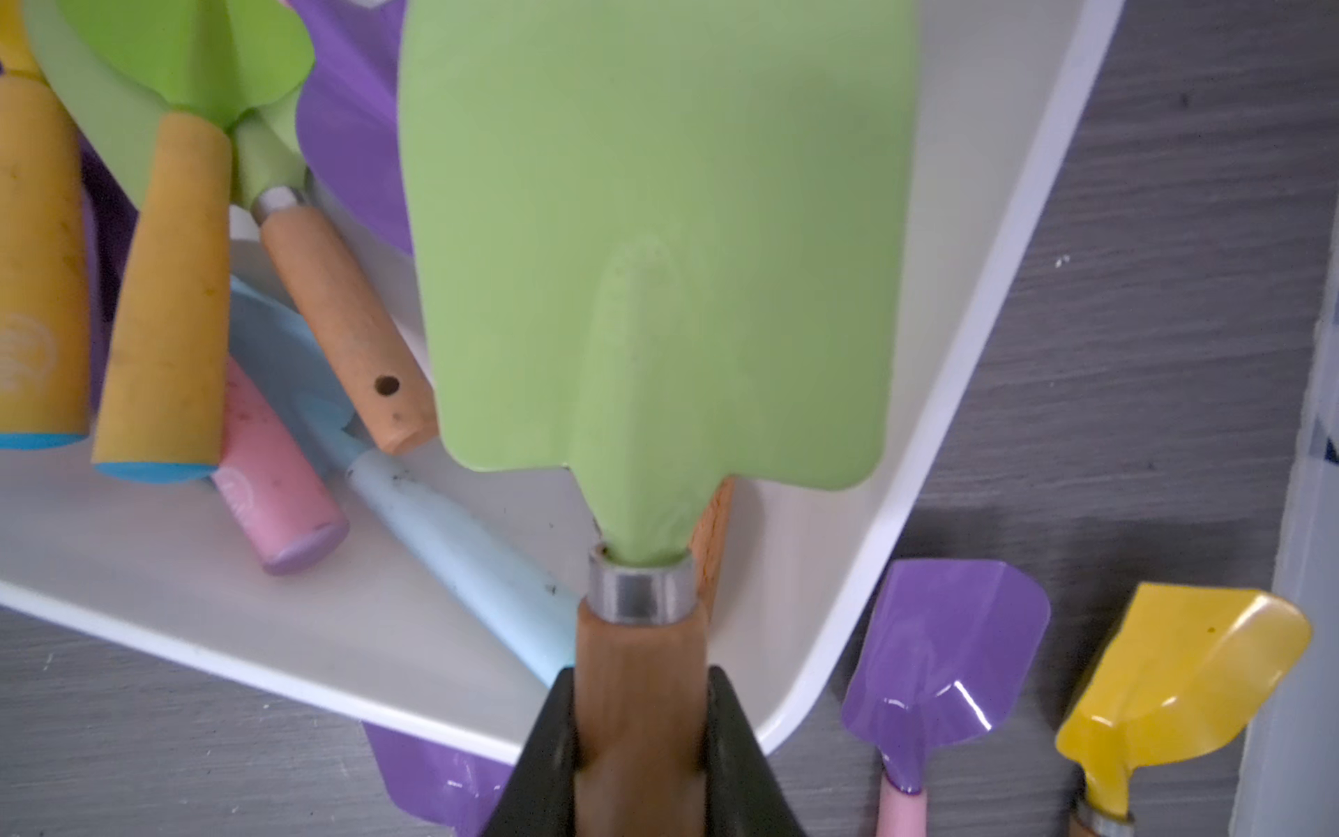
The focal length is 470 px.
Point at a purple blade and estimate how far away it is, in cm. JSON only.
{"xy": [942, 653], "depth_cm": 17.8}
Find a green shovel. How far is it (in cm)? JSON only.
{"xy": [653, 253], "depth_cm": 7.0}
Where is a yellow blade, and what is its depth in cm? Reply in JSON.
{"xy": [1188, 667], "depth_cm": 18.7}
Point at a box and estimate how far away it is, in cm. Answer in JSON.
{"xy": [942, 326], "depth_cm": 11.3}
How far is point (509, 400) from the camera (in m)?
0.078
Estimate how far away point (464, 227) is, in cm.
7.2
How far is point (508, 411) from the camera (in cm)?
7.9
